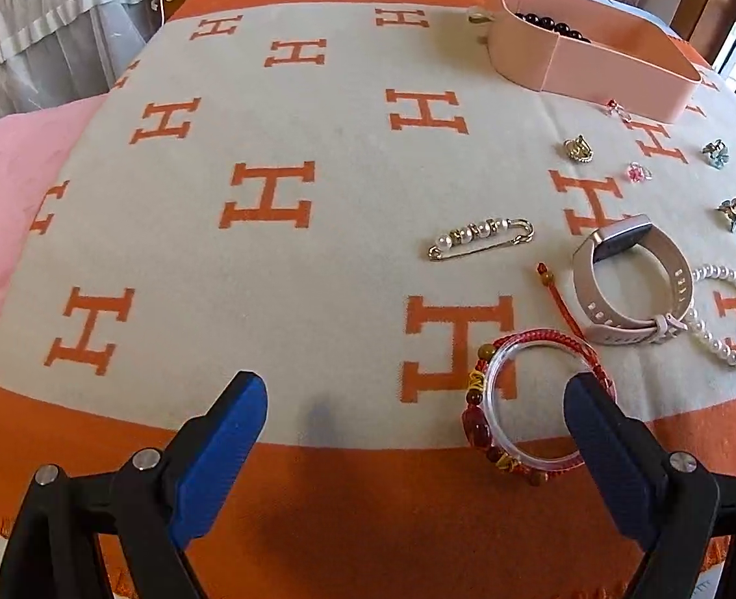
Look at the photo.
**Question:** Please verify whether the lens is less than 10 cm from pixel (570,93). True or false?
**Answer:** false

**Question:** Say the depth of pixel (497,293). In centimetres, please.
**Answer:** The depth is 16 cm.

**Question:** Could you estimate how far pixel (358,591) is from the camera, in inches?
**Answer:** Close to 4 in.

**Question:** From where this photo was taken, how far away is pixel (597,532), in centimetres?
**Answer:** Looks like 12 cm.

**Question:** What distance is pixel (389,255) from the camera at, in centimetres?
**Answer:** The camera is 17 cm from pixel (389,255).

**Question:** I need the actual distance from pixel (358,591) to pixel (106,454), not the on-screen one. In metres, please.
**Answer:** Around 0.11 m, point to point.

